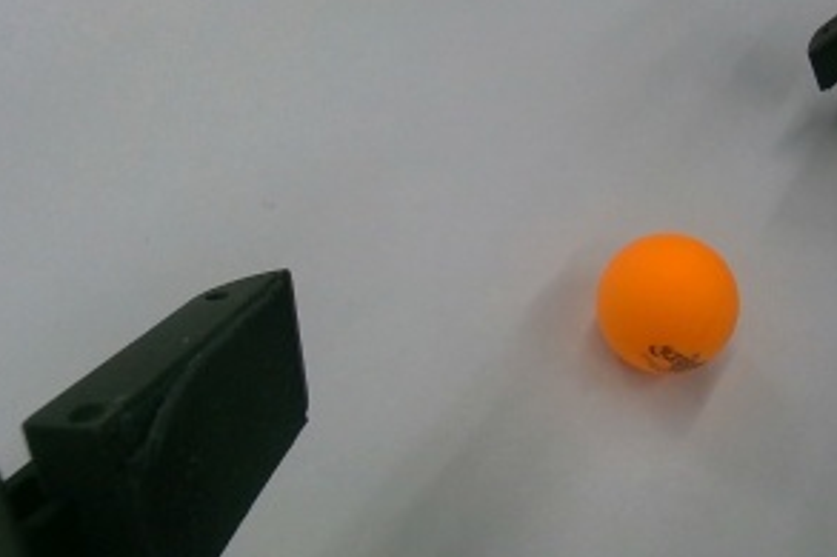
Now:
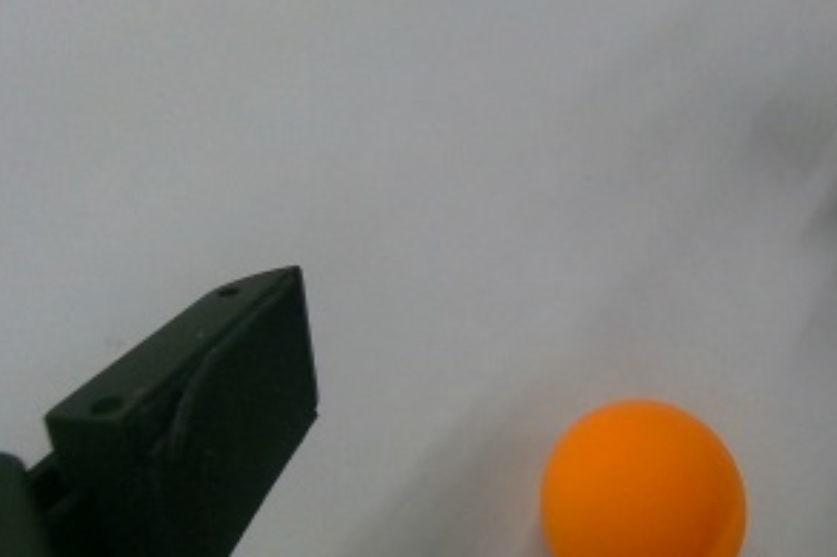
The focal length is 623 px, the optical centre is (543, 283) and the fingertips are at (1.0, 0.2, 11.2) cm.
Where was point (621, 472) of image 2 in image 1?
[658, 268]
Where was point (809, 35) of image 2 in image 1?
[783, 0]
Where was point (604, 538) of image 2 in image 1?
[646, 310]
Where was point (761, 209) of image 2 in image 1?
[743, 129]
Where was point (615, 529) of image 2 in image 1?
[654, 303]
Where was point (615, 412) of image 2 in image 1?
[649, 240]
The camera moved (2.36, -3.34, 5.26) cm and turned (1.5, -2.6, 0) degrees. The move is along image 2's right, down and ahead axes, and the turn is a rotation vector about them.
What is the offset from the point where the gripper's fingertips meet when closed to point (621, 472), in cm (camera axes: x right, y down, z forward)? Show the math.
In image 1: (658, 268)
Lens distortion: small
Corrected for the turn = (658, 268) rotated by (-1.5, 2.6, 0) degrees = (687, 284)
Shift in y = 284 - 472 = -188 px
Pixels from centre = 284 - 283 = 1 px
Depth = (focal length * move down - pixels from centre * move ahead) / shift = (623 * (-3.34) - 1 * 5.26) / (-188) = (-2080.82 - 5.26) / (-188) = -2086.08 / (-188) = 11.1 cm
Right of the camera = (x - centre x) * depth / focal length = (621 - 543) * 11.1 / 623 = 1.4 cm
Down from the camera = (y - centre y) * depth / focal length = (472 - 283) * 11.1 / 623 = 3.4 cm
Offset = (right, down, depth) - fingertips = (1.4, 3.4, 11.1) - (1.0, 0.2, 11.2) = (0.4, 3.2, -0.1) cm
Is that point where the fingertips would close? no
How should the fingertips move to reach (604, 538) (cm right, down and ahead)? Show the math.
In image 1: (646, 310)
Lens distortion: small
Corrected for the turn = (646, 310) rotated by (-1.5, 2.6, 0) degrees = (675, 327)
Shift in y = 327 - 538 = -211 px
Pixels from centre = 327 - 283 = 44 px
Depth = (focal length * move down - pixels from centre * move ahead) / shift = (623 * (-3.34) - 44 * 5.26) / (-211) = (-2080.82 - 231.44) / (-211) = -2312.26 / (-211) = 11.0 cm
Right of the camera = (x - centre x) * depth / focal length = (604 - 543) * 11.0 / 623 = 1.1 cm
Down from the camera = (y - centre y) * depth / focal length = (538 - 283) * 11.0 / 623 = 4.5 cm
Offset = (right, down, depth) - fingertips = (1.1, 4.5, 11.0) - (1.0, 0.2, 11.2) = (0.1, 4.3, -0.2) cm
Is that point where the fingertips would close? no
